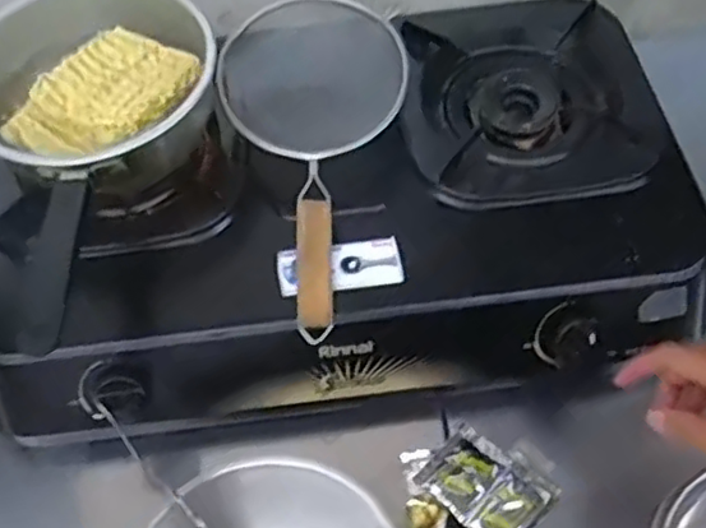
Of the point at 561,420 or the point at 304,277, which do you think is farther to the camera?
the point at 561,420

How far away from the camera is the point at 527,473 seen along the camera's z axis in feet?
1.98

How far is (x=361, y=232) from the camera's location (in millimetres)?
659

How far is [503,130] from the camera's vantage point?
694 mm

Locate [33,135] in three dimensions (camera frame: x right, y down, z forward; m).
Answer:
(-0.246, -0.099, 0.591)

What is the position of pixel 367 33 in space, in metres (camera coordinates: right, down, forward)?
(0.012, -0.199, 0.670)

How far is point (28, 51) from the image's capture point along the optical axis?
0.62 meters

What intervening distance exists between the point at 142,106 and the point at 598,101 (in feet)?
1.27

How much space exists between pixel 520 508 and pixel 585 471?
9.8 centimetres

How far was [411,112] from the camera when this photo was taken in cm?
68.0

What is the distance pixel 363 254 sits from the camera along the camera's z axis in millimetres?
606

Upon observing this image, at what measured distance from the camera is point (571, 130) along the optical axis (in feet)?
2.25

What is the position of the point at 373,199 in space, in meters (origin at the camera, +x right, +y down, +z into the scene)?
(0.017, -0.054, 0.651)

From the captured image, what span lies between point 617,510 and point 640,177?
10.84 inches

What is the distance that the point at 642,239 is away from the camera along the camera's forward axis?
0.60 metres

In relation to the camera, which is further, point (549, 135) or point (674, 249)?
point (549, 135)

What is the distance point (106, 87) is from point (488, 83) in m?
0.33

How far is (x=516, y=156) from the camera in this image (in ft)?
2.20

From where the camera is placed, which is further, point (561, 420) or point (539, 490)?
point (561, 420)

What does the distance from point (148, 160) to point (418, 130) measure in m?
0.24

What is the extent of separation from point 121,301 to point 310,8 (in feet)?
1.00
